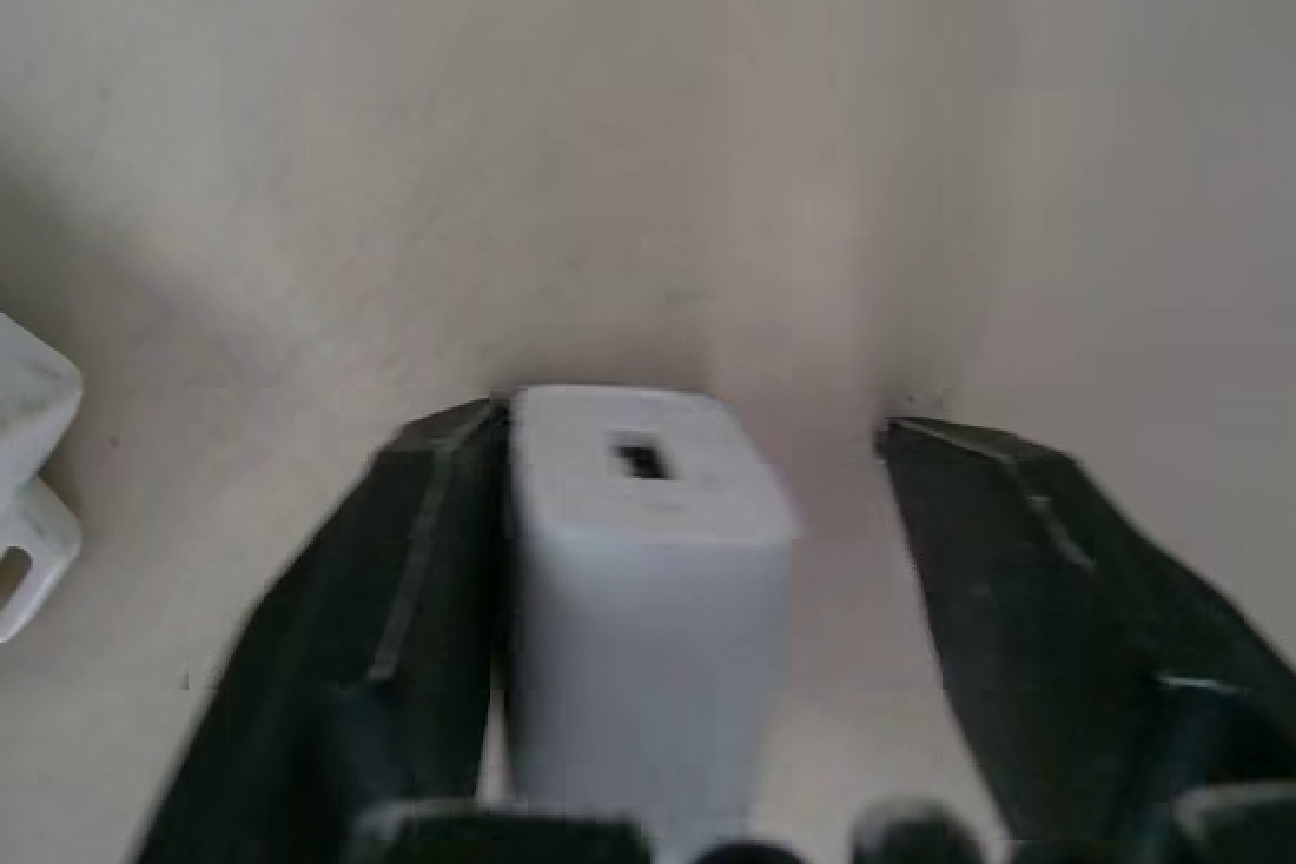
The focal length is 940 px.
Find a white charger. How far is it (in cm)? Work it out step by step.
Pixel: (653, 516)
Endpoints: (515, 632), (786, 634)
Apparent span = sqrt((786 - 515)^2 + (634 - 632)^2) = 271 px
Real span: about 2.4 cm
Distance from the camera = focal length * real span / apparent span = 940 * 2.4 / 271 = 8.3 cm
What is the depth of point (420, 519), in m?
0.072
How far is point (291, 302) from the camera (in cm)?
10.1
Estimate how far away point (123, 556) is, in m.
0.106
